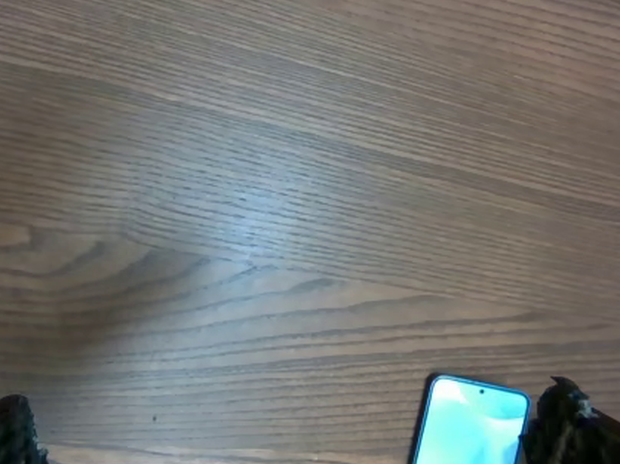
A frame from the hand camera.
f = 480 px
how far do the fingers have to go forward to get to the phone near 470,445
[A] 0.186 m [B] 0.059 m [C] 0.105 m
A
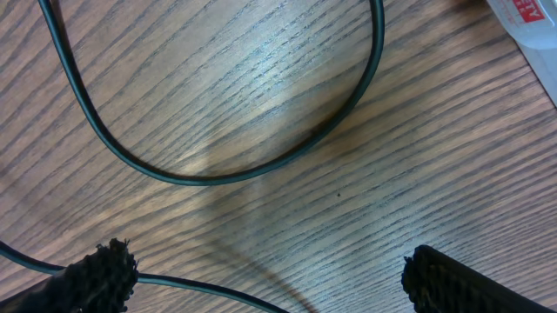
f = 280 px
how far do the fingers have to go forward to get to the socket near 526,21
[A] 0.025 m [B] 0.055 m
A
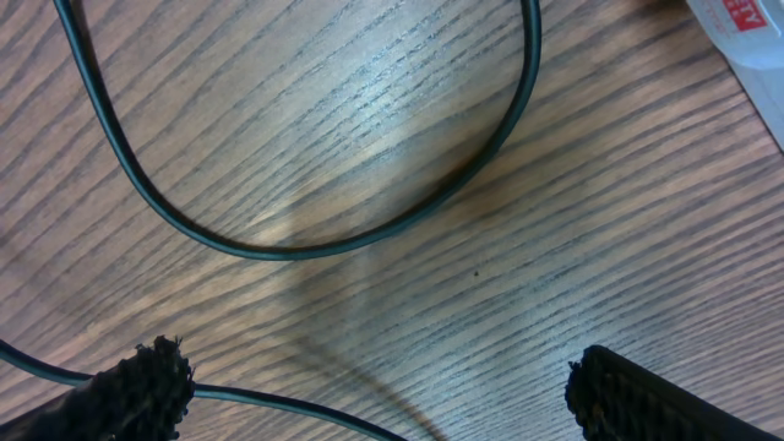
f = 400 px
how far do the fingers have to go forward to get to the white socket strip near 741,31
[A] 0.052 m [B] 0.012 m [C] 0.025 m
C
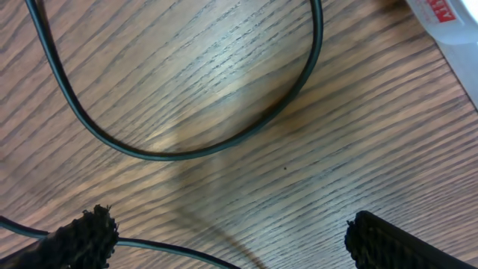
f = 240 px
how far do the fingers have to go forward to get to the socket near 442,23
0.026 m
